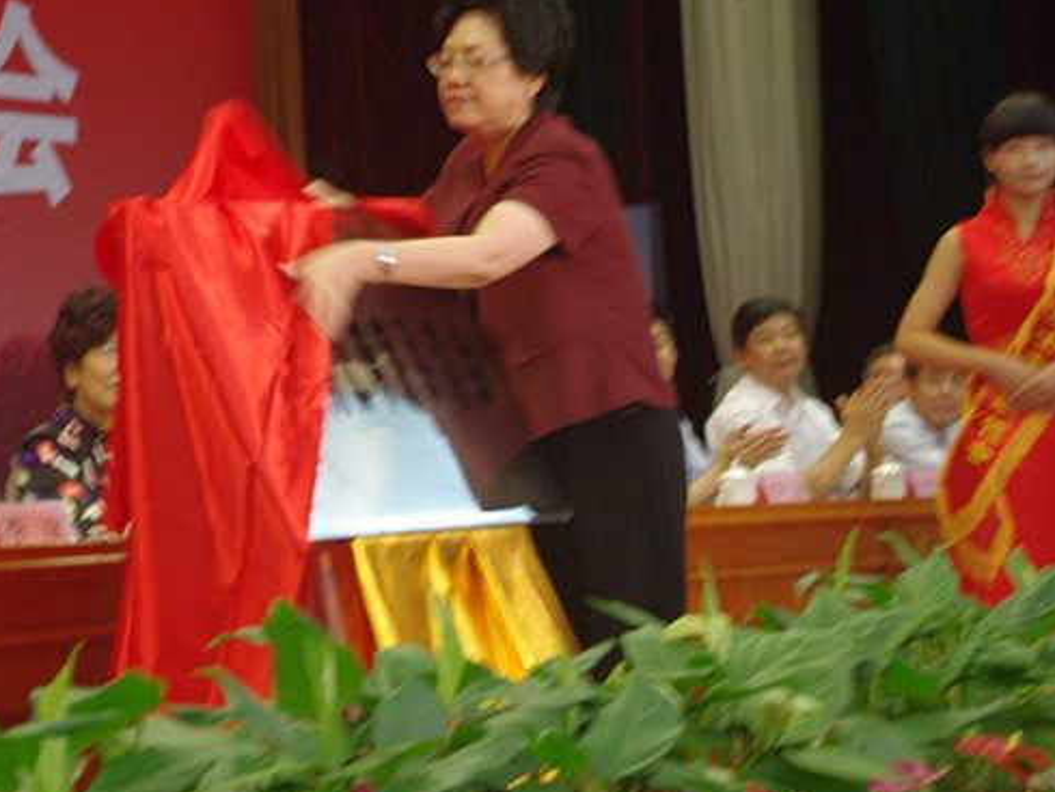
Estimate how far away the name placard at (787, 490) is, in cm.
870.0
